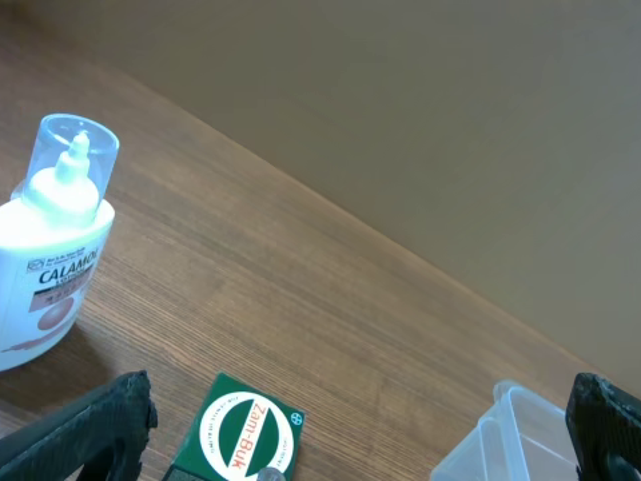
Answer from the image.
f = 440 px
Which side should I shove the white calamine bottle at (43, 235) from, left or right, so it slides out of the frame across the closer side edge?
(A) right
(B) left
(A) right
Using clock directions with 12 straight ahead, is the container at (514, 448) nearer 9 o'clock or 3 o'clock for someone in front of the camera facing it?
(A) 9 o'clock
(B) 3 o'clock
(A) 9 o'clock
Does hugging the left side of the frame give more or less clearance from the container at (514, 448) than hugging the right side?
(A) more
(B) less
(A) more
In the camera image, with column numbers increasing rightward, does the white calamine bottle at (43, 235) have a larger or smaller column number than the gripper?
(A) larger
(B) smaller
(B) smaller
